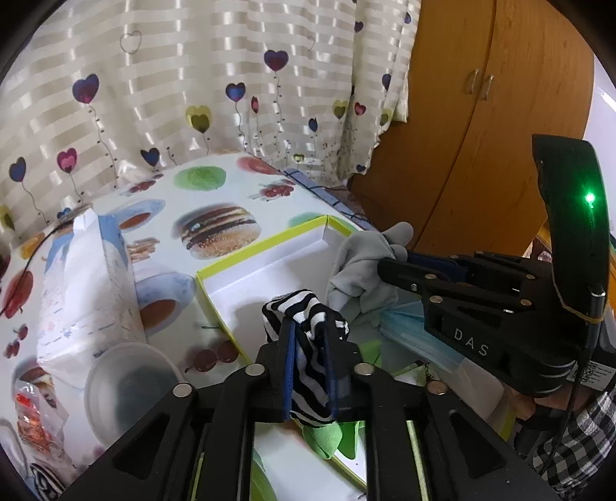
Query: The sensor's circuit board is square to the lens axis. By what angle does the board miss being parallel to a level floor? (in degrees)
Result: 46
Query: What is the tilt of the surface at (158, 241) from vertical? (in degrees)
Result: 90
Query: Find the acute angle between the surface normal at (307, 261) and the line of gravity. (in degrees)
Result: 3
